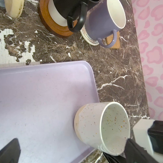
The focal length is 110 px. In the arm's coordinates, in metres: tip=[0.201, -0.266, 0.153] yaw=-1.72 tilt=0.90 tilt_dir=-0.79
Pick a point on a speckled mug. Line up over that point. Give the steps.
Speckled mug: at (90, 128)
Spot straight below the gripper: (23, 125)
Error right in the picture ≈ 0.101 m
Error up in the picture ≈ -0.007 m
Picture right, in the arm's axes = (cos(yaw), sin(yaw)) = (cos(-1.72), sin(-1.72)) = (-0.149, -0.989)
Picture up, in the arm's axes = (-sin(yaw), cos(yaw)) = (0.989, -0.149)
Move = error right × picture right + error up × picture up = 0.101 × (-0.149, -0.989) + (-0.007) × (0.989, -0.149) = (-0.022, -0.099) m
Target = tip + move = (0.201, -0.266) + (-0.022, -0.099) = (0.179, -0.365) m
Length of the move = √((-0.022)² + (-0.099)²) = 0.101 m
Already lined up (within 0.02 m)? 0.101 ≥ 0.02, so no
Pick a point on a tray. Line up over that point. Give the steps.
Tray: at (3, 94)
Spot straight below the gripper: (23, 125)
Error right in the picture ≈ -0.038 m
Error up in the picture ≈ 0.052 m
Picture right, in the arm's axes = (cos(yaw), sin(yaw)) = (cos(-1.72), sin(-1.72)) = (-0.149, -0.989)
Picture up, in the arm's axes = (-sin(yaw), cos(yaw)) = (0.989, -0.149)
Move = error right × picture right + error up × picture up = -0.038 × (-0.149, -0.989) + 0.052 × (0.989, -0.149) = (0.057, 0.030) m
Target = tip + move = (0.201, -0.266) + (0.057, 0.030) = (0.258, -0.236) m
Length of the move = √(0.057² + 0.030²) = 0.064 m
Already lined up (within 0.02 m)? 0.064 ≥ 0.02, so no
